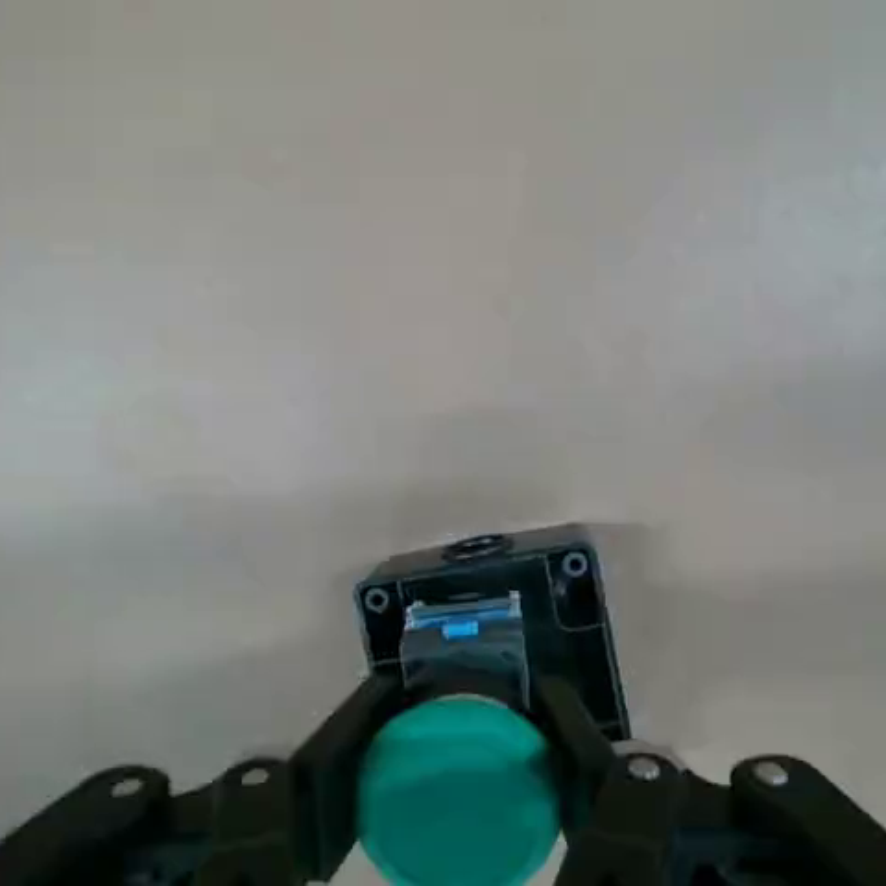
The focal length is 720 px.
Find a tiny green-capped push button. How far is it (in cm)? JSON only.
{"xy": [456, 811], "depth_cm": 12.7}
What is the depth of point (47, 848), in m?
0.091
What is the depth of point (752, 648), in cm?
23.0
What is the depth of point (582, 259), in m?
0.226
